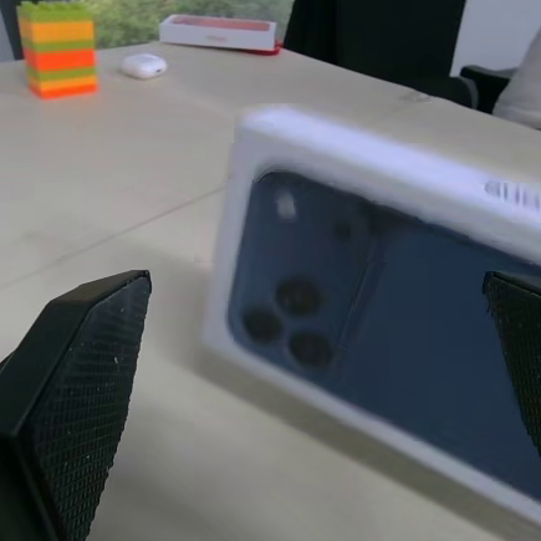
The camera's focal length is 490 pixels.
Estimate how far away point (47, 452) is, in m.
0.060
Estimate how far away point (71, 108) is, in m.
0.461
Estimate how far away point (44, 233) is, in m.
0.301
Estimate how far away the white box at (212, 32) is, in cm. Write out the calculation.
Physical span ≈ 16.4 cm
Edges: (159, 28), (275, 37)
Span in pixels = √((275 - 159)² + (37 - 28)²) = 116 px
Depth = focal length · physical span / span in pixels = 490 · 16.4 / 116 = 69.3 cm
